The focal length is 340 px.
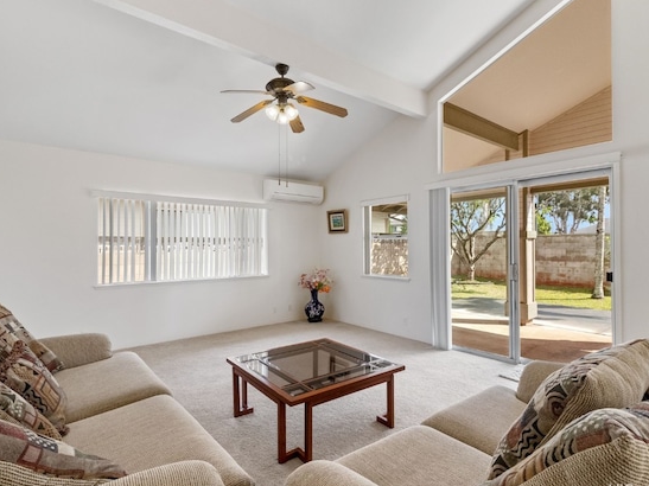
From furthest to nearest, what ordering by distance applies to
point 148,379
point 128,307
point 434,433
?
point 128,307 > point 148,379 > point 434,433

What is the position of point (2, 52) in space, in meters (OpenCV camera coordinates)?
(-2.66, -1.58, 2.83)

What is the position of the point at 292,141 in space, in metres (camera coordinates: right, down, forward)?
(-0.47, -1.47, 4.94)

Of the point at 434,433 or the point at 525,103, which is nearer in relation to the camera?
the point at 434,433

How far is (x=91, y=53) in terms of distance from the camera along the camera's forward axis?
9.77ft

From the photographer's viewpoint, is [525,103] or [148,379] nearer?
[148,379]

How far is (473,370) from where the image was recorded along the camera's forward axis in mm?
3566

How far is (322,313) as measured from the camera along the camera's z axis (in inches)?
230

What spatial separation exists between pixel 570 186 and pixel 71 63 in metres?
4.94

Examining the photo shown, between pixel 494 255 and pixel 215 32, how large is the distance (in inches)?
145

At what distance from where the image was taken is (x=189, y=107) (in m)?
3.84

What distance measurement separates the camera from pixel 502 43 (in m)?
3.70

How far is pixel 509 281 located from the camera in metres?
3.82

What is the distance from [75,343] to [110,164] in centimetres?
265

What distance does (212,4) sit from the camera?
265cm

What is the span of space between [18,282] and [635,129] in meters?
6.22

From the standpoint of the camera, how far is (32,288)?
12.4 feet

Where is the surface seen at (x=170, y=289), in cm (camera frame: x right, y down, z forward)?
(-212, 65, 469)

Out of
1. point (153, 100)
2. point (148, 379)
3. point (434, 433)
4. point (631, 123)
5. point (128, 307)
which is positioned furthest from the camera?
point (128, 307)

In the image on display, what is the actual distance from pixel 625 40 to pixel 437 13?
1.64 metres

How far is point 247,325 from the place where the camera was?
5382 mm

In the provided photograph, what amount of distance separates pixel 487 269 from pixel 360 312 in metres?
2.10
